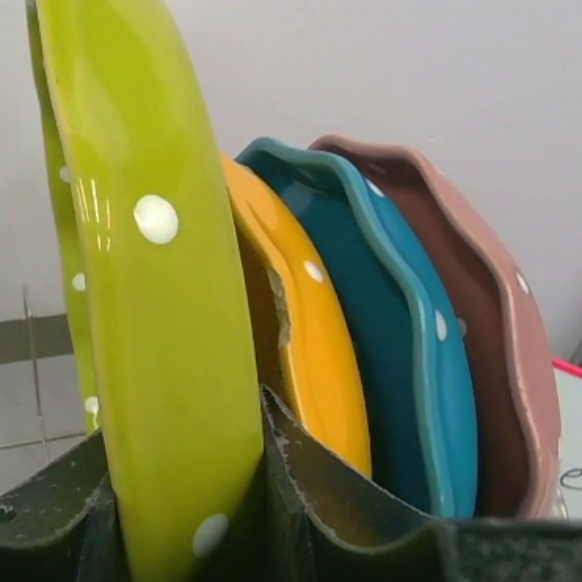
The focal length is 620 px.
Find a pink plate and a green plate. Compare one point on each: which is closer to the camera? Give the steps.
Pink plate: pixel (487, 336), depth: about 16.4 cm
Green plate: pixel (141, 273), depth: about 9.0 cm
Depths: 9.0 < 16.4
Closer to the camera: green plate
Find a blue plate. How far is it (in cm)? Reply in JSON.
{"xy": [391, 336], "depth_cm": 16.0}
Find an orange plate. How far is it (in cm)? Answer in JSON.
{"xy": [305, 336], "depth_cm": 14.5}
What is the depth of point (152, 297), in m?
0.09
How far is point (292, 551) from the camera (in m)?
0.07
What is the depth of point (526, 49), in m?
0.38
